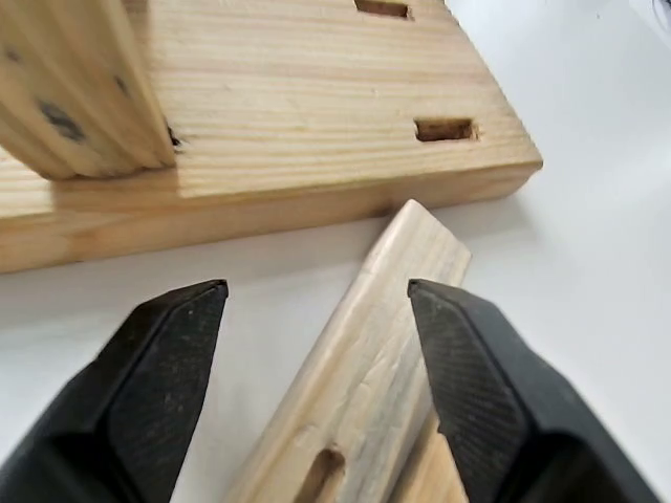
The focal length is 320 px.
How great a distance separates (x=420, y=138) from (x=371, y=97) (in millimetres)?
30

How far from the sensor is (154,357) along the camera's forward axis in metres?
0.061

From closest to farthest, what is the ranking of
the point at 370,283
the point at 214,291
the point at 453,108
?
the point at 214,291
the point at 370,283
the point at 453,108

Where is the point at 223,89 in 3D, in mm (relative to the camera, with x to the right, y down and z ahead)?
(-40, -69, 122)

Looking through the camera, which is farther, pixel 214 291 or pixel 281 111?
pixel 281 111

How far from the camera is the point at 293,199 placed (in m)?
0.117

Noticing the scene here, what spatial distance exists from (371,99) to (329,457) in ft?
0.464

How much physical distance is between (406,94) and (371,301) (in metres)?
0.101

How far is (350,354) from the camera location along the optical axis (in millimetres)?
109

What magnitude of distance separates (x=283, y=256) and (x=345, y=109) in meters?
0.067

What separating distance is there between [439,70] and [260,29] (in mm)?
91

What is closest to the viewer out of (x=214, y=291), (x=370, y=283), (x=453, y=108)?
(x=214, y=291)

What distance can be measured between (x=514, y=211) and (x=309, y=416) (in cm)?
15.4

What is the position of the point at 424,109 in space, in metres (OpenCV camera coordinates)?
(0.044, -0.075, 0.149)

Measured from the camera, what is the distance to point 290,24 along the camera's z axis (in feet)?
0.479

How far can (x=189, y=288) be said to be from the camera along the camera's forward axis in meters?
0.086

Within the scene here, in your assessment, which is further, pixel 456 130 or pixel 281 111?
pixel 456 130

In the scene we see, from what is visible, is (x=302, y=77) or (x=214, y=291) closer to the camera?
(x=214, y=291)

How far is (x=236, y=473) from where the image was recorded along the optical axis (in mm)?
98

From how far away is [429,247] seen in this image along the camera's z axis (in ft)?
0.438

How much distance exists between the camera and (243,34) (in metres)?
0.136

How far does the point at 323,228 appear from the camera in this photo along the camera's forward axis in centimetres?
13.8

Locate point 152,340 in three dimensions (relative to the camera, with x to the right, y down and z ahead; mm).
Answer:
(-34, 14, 62)
